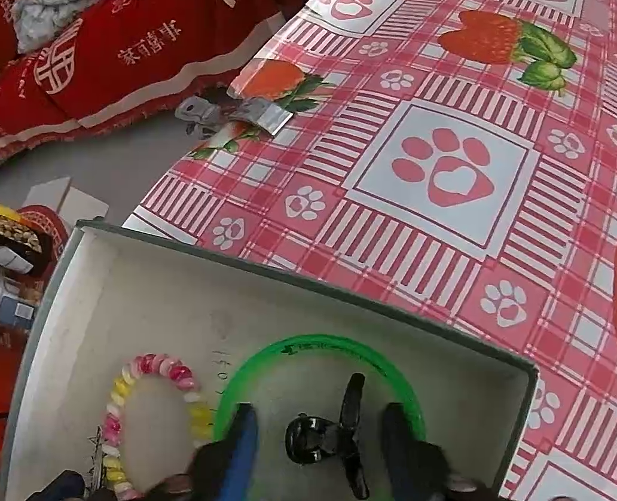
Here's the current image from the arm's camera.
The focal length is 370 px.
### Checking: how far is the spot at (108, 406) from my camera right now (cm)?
14.4 centimeters

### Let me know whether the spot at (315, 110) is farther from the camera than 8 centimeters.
yes

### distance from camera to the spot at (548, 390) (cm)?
10.9 centimeters

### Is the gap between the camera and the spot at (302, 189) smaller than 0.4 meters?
yes

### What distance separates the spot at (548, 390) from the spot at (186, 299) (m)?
0.156 meters

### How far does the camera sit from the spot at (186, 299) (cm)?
15.9 centimeters

